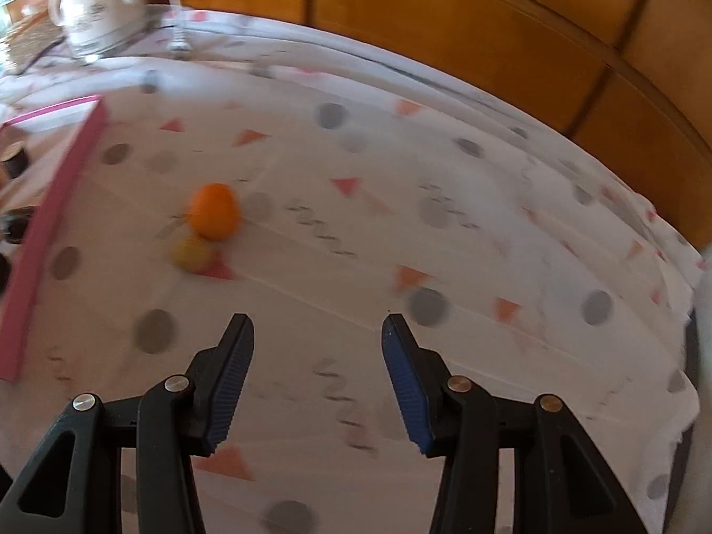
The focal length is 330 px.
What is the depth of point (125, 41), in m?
0.404
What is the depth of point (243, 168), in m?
0.276
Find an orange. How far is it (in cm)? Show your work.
Location: (213, 214)
Opposite edges: (213, 183), (213, 240)
Size in pixels = 240 - 183 = 57 px
Real size ≈ 3.9 cm
Depth = focal length · real size / size in pixels = 330 · 3.9 / 57 = 22.6 cm
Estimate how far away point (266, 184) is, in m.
0.269
